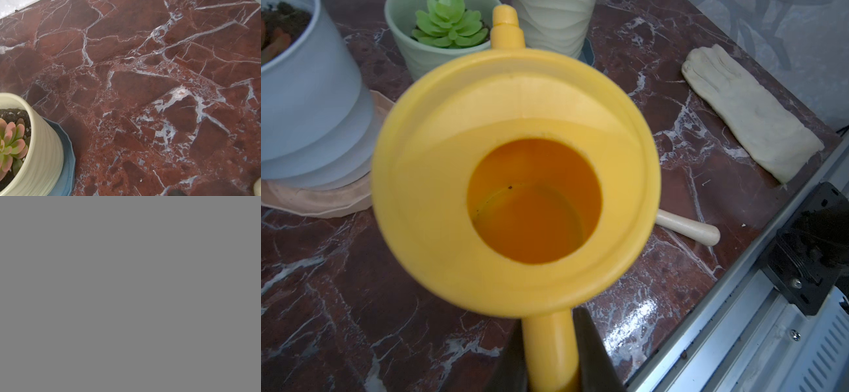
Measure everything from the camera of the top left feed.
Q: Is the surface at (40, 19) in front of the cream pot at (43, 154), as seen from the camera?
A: No
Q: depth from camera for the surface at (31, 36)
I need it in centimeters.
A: The surface at (31, 36) sits about 33.4 cm away.
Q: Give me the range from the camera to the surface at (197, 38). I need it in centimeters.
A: 31.8 cm from the camera.
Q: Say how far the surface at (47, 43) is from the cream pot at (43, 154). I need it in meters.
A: Roughly 0.236 m.
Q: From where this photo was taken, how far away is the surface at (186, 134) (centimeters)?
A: Approximately 25.4 cm.
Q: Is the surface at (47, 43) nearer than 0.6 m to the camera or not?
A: Yes
